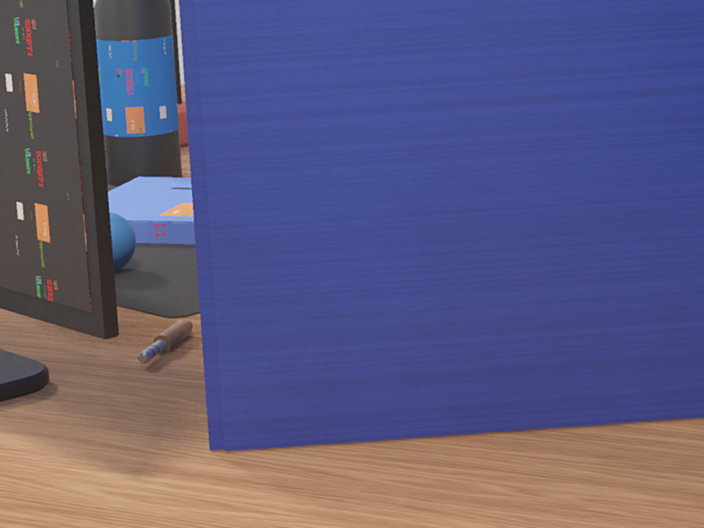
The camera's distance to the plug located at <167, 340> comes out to 4.3ft.
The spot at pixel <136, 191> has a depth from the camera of 5.6ft.
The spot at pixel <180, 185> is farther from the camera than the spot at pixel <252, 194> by 2.0ft.
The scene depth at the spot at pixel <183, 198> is 5.5ft.
